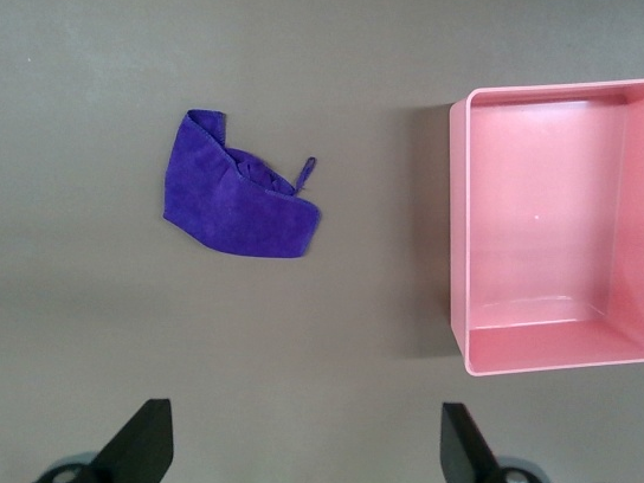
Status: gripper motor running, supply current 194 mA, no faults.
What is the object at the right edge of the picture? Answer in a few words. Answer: A pink plastic bin
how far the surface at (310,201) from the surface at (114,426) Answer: 430mm
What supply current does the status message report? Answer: The reported supply current is 194 mA.
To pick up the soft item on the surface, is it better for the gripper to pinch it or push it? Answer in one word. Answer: Pinch
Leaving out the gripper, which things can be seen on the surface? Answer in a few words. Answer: A purple cloth and a pink bin
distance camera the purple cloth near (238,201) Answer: 548mm
